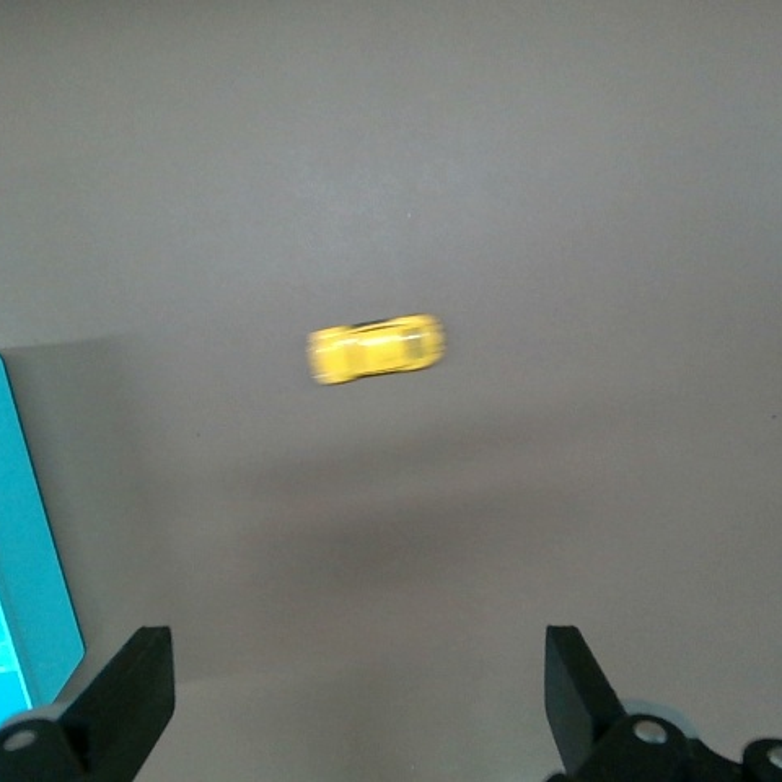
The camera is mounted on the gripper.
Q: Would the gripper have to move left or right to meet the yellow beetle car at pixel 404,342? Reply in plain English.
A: In the photo, the yellow beetle car at pixel 404,342 is found to the right of the gripper.
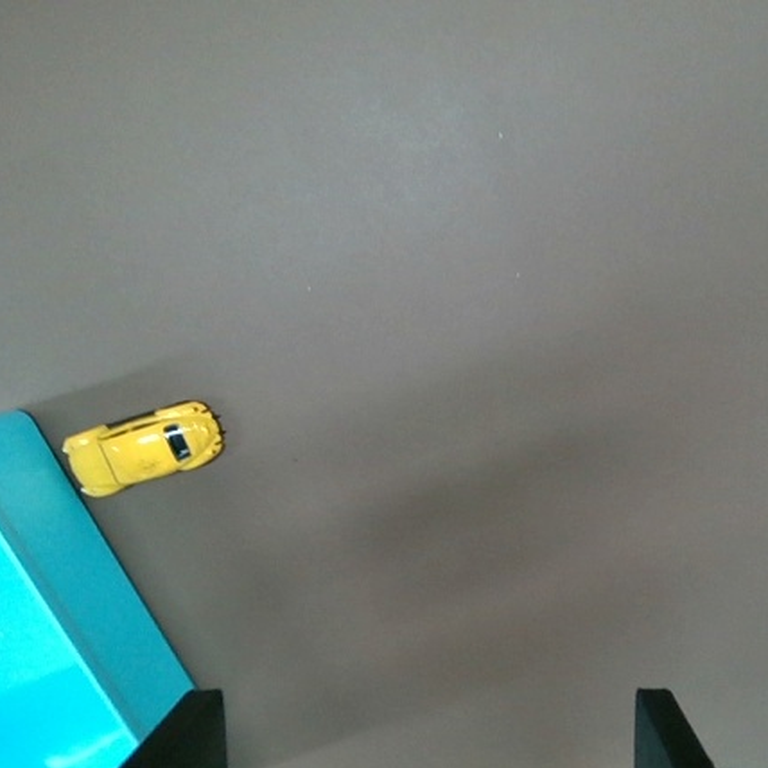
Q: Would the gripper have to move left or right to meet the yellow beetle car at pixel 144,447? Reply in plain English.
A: In the photo, the yellow beetle car at pixel 144,447 is found to the left of the gripper.
